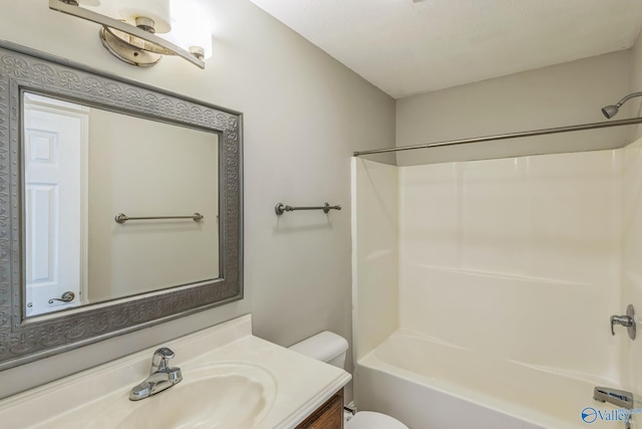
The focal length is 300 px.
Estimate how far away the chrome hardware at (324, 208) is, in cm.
153.5
